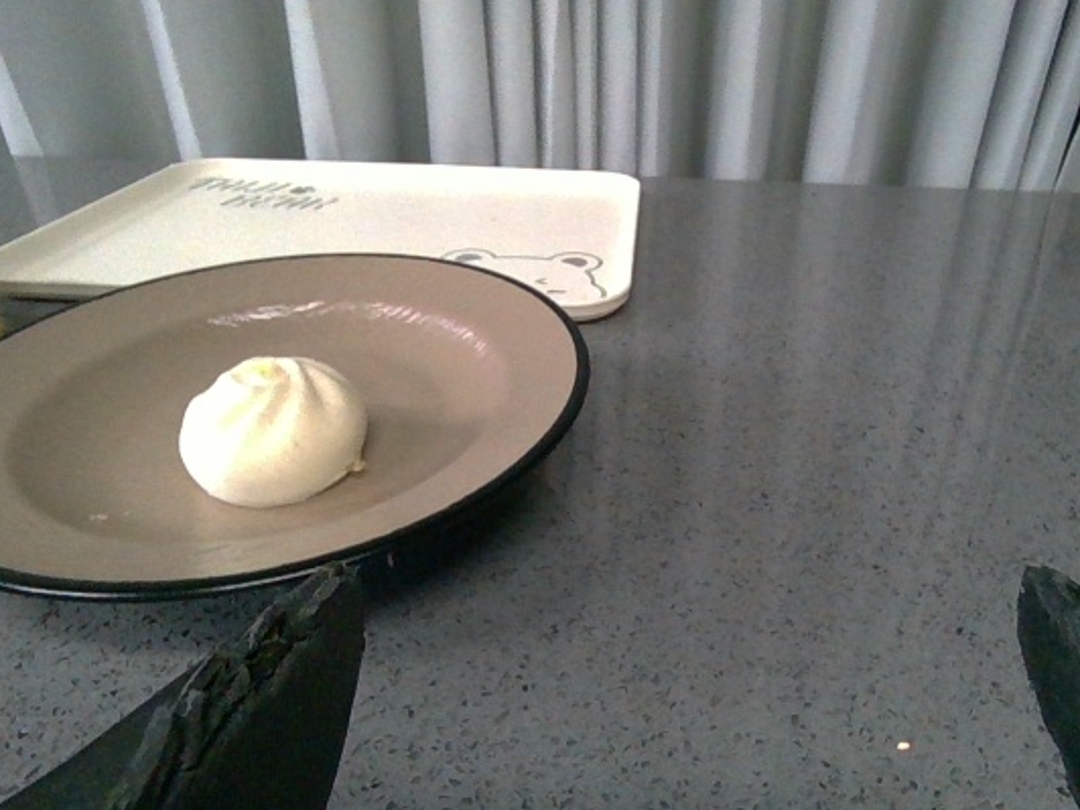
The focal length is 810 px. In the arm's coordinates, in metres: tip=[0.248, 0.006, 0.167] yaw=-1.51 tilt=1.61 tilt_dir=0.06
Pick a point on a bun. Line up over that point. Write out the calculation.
Bun: pixel (273, 431)
Going straight down, the gripper lands: below the picture
Offset right in the picture ≈ -0.113 m
Offset up in the picture ≈ 0.138 m
Picture right, in the arm's axes = (cos(yaw), sin(yaw)) = (cos(-1.51), sin(-1.51)) = (0.061, -0.998)
Picture up, in the arm's axes = (-sin(yaw), cos(yaw)) = (0.998, 0.061)
Move = offset right · picture right + offset up · picture up = -0.113 · (0.061, -0.998) + 0.138 · (0.998, 0.061) = (0.131, 0.121) m
New position = tip + move = (0.248, 0.006) + (0.131, 0.121) = (0.379, 0.127) m
Length of the move = √(0.131² + 0.121²) = 0.178 m
Already lined up (within 0.02 m)? 0.178 ≥ 0.02, so no
